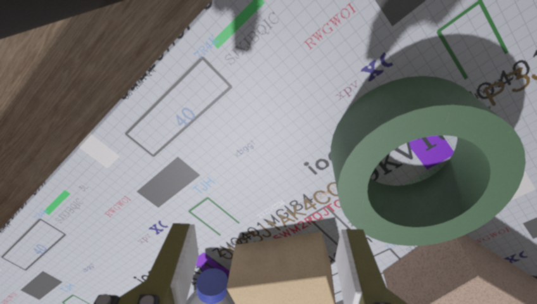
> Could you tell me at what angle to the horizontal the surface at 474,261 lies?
90°
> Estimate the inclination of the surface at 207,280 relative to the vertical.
0°
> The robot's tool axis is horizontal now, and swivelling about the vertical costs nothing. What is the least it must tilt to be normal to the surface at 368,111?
0°
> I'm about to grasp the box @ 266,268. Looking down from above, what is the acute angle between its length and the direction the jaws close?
18°
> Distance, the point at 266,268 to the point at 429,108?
19.0 cm
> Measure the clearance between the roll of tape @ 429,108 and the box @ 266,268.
5.4 cm
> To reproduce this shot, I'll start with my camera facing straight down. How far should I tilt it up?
33°
